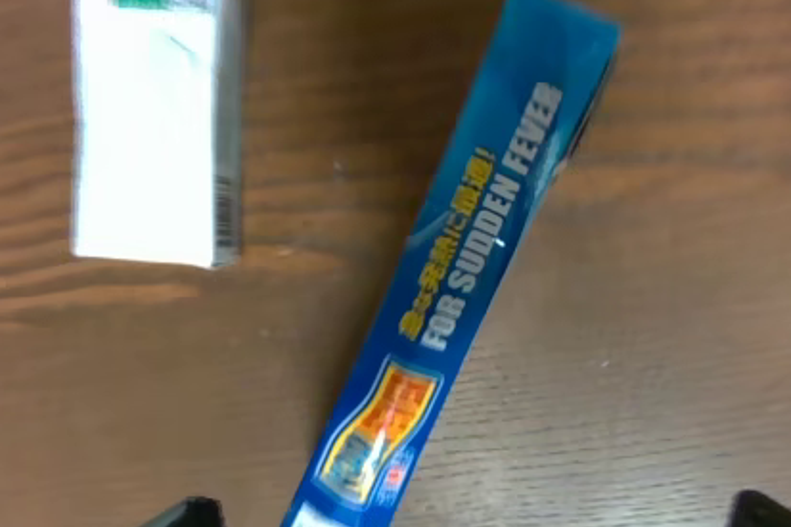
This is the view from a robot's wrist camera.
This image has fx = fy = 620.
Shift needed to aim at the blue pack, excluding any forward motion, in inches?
0.7 in to the right and 2.4 in up
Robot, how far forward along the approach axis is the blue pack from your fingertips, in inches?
2.5 in
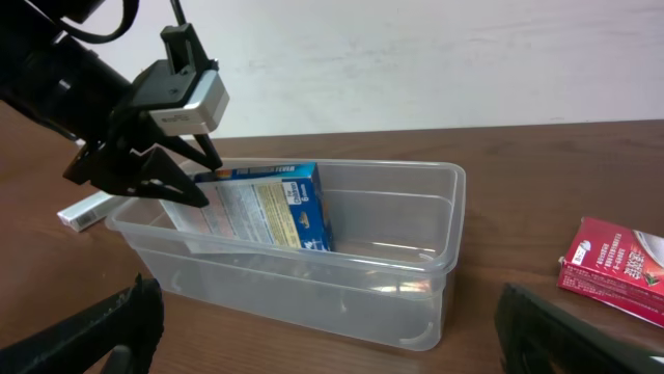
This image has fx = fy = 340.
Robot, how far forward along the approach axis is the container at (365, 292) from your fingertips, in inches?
4.2 in
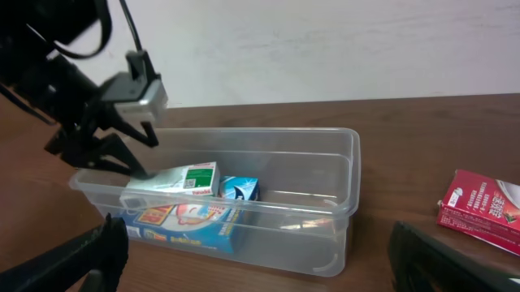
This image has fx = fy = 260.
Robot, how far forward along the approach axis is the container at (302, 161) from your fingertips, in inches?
8.8 in
